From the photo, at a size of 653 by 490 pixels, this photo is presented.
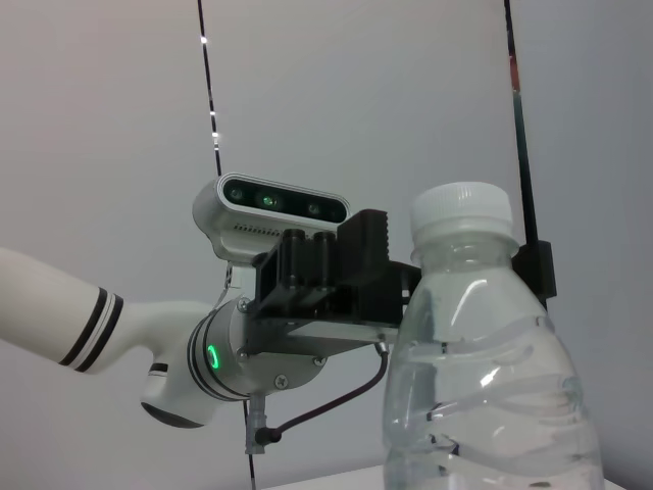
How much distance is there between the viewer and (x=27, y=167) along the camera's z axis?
2.262 feet

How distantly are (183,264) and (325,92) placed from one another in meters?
0.280

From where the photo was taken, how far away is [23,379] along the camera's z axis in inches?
26.44

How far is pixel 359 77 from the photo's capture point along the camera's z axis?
31.33 inches

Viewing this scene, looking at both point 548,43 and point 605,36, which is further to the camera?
point 548,43

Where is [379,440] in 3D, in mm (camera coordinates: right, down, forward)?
(58, 246, 790)

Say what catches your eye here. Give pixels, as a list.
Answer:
- bottle (480, 369)

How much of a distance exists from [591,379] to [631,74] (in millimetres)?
352

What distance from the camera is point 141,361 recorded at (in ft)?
2.314

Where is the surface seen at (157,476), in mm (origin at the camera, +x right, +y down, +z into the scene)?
(-201, 261, 711)

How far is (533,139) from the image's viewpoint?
0.812 m

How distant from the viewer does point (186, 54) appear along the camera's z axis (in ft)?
2.435

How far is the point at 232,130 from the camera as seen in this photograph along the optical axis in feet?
2.464

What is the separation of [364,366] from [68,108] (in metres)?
0.464

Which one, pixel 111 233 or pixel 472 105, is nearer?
pixel 111 233

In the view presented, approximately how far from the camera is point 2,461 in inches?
26.10

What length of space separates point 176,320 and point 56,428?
407 mm
